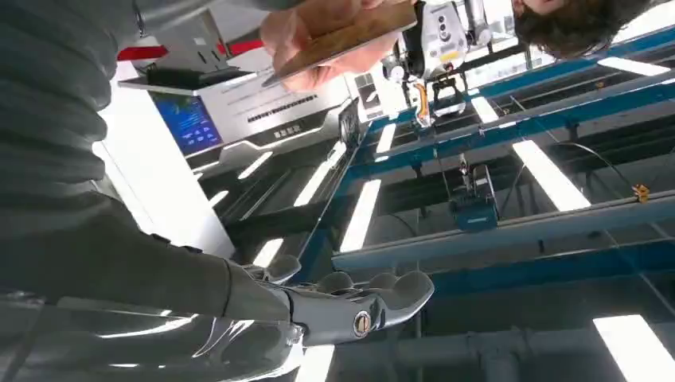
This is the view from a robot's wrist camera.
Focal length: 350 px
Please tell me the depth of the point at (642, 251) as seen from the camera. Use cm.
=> 181.3 centimetres
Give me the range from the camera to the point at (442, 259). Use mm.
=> 2541 millimetres
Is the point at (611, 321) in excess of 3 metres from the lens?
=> no
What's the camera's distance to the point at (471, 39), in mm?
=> 2057 millimetres
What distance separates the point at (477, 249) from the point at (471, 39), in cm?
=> 136.5 centimetres
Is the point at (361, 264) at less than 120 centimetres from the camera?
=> no
